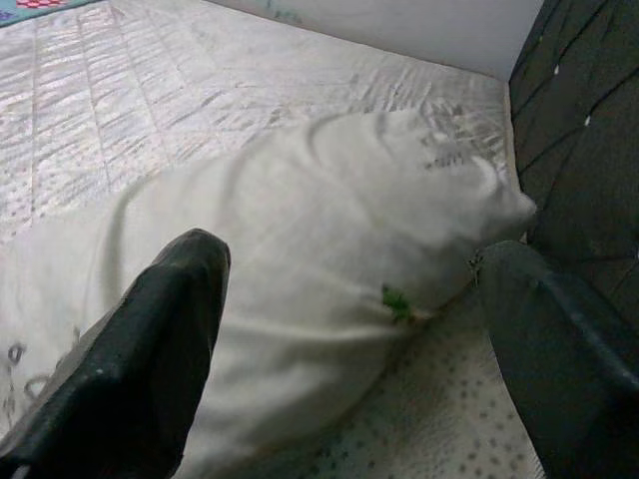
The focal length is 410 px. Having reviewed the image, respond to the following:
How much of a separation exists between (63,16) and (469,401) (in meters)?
1.298

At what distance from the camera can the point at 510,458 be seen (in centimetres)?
40.3

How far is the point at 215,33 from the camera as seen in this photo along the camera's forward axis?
1159mm

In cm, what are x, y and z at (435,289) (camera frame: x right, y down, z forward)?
(11.9, 5.5, 41.6)

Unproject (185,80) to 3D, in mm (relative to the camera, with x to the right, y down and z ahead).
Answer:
(-299, -347, 908)

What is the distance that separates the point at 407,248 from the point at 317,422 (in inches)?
7.09

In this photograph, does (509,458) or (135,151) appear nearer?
(509,458)

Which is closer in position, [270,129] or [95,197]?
[95,197]

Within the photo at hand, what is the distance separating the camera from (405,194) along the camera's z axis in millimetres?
442

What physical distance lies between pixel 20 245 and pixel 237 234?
0.200 m

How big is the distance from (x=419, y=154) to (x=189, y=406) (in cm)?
47.7

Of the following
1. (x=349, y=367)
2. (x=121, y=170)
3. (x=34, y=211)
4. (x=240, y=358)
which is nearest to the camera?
(x=240, y=358)

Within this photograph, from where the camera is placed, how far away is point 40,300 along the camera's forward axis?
1.029ft

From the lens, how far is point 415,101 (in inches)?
39.72

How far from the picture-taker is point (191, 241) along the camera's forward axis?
0.299 ft

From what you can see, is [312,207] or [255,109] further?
[255,109]

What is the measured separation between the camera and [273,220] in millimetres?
366

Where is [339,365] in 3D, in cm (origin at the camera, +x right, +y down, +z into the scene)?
(1.6, 10.0, 31.7)

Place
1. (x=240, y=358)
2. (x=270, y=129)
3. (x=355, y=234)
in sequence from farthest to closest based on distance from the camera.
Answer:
(x=270, y=129), (x=355, y=234), (x=240, y=358)

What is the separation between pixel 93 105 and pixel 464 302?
0.744 meters

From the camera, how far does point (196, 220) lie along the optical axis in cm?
35.4

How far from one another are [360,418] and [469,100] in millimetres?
902

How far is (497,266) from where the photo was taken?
0.093 meters
